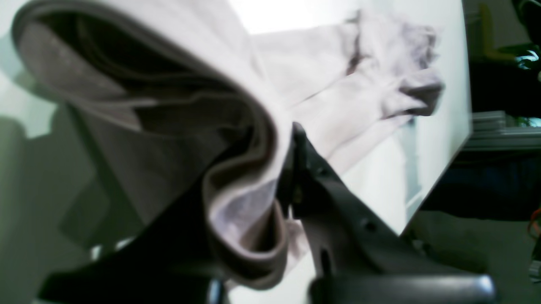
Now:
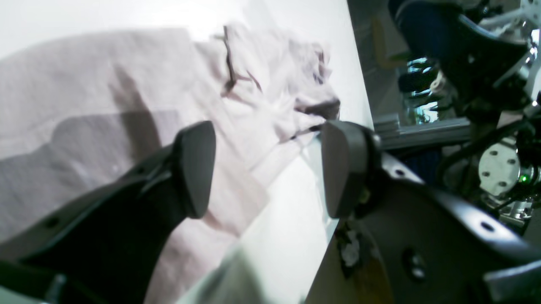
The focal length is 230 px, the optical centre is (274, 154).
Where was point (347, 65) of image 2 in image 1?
[452, 51]
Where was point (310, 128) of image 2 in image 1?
[408, 111]
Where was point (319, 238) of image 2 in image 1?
[402, 211]
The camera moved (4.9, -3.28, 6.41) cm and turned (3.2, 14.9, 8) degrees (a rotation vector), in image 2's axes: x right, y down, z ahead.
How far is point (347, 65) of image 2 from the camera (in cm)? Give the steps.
Same point in image 1: (452, 51)
Lens distortion: small
With the camera's turn undone = (452, 51) rotated by (-3.2, -14.9, -8) degrees = (356, 62)
Parallax in x = 356 − 347 = 9 px, too small to triangulate
Depth ≈ 52.3 cm
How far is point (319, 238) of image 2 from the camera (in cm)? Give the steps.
Same point in image 1: (402, 211)
Lens distortion: small
With the camera's turn undone = (402, 211) rotated by (-3.2, -14.9, -8) degrees = (340, 205)
Parallax in y = 205 − 238 = -33 px
Pixels from centre = 205 − 154 = 51 px
Depth = (focal length × move down − pixels from centre × move ahead) / parallax = (230 × (-3.28) − 51 × 6.41) / (-33) = (-754.4 − 326.91) / (-33) = -1081.31 / (-33) = 32.8 cm
